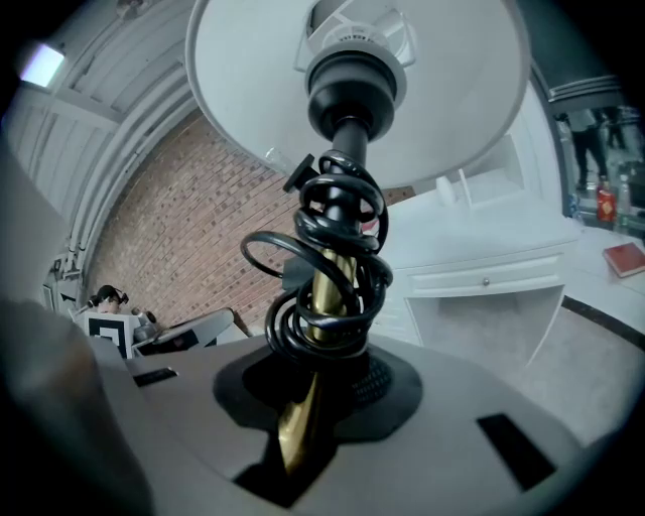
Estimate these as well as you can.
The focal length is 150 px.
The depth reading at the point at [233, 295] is 123.7 cm.
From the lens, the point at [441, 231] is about 50.4 cm away.
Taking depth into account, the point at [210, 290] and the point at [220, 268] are 26.0 cm apart.
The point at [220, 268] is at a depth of 117.0 cm.
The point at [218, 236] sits 111.0 cm from the camera.
